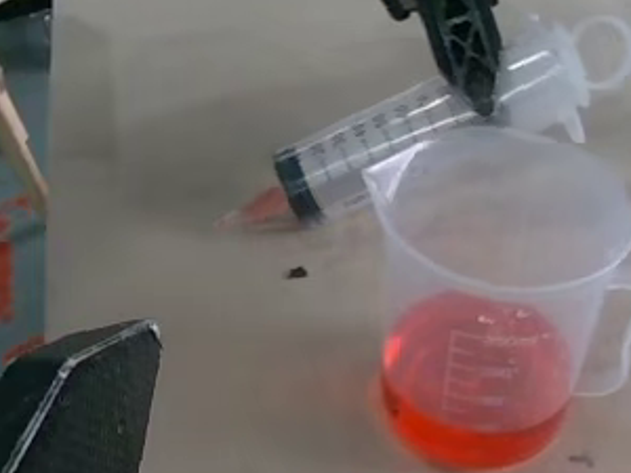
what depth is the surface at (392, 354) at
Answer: 262 mm
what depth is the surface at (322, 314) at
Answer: 318 mm
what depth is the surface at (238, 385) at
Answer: 292 mm
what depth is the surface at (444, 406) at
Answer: 244 mm
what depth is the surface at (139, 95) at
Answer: 446 mm
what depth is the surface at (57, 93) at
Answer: 453 mm
